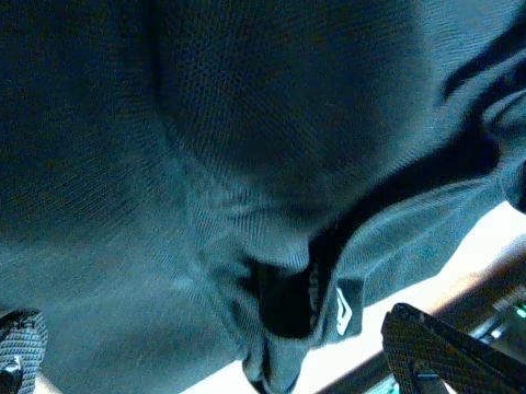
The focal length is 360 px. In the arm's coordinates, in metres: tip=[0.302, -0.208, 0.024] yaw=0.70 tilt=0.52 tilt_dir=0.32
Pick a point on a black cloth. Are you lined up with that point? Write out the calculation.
Black cloth: at (182, 173)
Spot straight below the gripper: (169, 251)
Error right in the image ≈ 0.007 m
Error up in the image ≈ 0.028 m
Image right, in the arm's axes = (cos(yaw), sin(yaw)) = (cos(0.70), sin(0.70)) = (0.765, 0.644)
Image up, in the arm's axes = (-sin(yaw), cos(yaw)) = (-0.644, 0.765)
Move = error right * image right + error up * image up = 0.007 * (0.765, 0.644) + 0.028 * (-0.644, 0.765) = (-0.013, 0.026) m
Target = tip + move = (0.302, -0.208) + (-0.013, 0.026) = (0.289, -0.182) m
Length of the move = sqrt((-0.013)^2 + 0.026^2) = 0.029 m
Lined up (within 0.02 m)? 0.029 >= 0.02, so no
